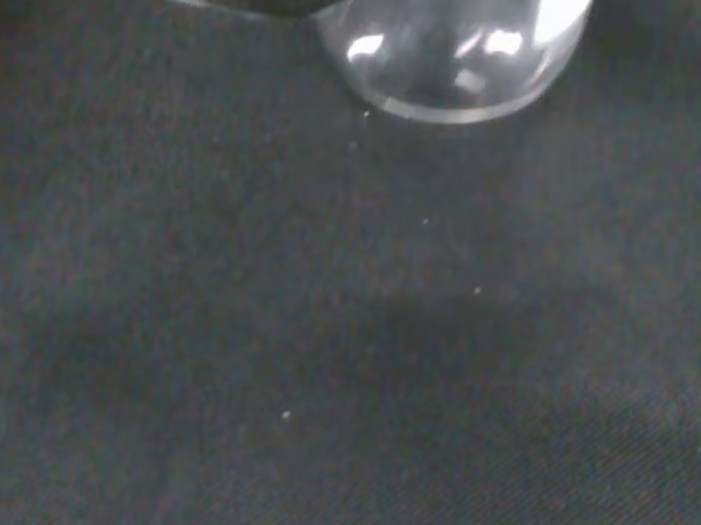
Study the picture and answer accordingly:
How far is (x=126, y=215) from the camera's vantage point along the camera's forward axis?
15.5 centimetres

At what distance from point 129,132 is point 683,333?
100mm

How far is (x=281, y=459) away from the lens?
13.3 cm

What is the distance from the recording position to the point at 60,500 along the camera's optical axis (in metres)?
0.131

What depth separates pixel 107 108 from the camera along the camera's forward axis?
167 millimetres

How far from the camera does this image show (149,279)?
0.488ft

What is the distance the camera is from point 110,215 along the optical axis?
0.510 feet

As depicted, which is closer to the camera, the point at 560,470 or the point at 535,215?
the point at 560,470

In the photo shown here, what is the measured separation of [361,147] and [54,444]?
0.070m

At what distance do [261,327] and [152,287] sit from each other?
19 mm

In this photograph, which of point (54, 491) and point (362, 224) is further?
point (362, 224)

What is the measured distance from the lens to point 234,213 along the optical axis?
0.155 m

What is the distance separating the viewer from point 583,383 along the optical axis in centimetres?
13.8

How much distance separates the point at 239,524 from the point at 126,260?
0.157 feet

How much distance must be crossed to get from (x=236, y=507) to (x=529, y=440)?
43mm

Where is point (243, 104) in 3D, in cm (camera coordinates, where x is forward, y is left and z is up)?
(16.7, 1.9, 2.9)

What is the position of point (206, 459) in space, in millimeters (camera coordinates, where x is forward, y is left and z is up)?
(133, 21, -28)

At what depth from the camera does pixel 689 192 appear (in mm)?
156

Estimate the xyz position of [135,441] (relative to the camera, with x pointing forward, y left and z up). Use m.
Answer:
(0.135, 0.031, -0.026)

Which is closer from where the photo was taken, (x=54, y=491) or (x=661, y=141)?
(x=54, y=491)
